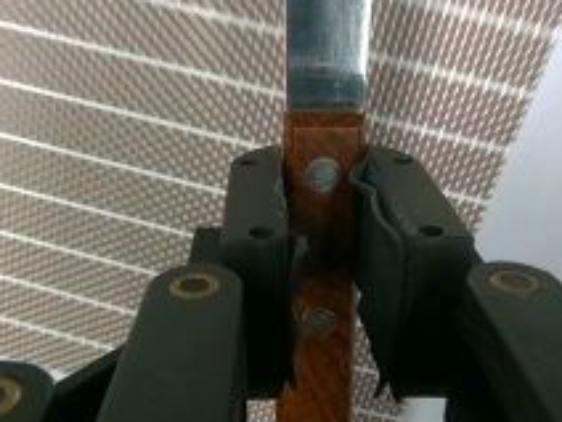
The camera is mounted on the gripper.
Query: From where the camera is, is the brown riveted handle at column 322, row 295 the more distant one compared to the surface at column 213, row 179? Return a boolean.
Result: False
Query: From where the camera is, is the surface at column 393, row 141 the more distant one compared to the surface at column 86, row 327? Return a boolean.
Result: False
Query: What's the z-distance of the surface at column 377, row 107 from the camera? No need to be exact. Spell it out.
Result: Thirteen centimetres.
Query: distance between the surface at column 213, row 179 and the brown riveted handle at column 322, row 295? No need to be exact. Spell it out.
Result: Five centimetres.
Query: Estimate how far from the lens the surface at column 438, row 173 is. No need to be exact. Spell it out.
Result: Fourteen centimetres.
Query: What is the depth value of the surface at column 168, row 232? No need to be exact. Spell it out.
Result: Fifteen centimetres.
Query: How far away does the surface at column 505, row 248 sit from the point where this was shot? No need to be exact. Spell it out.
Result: Fourteen centimetres.
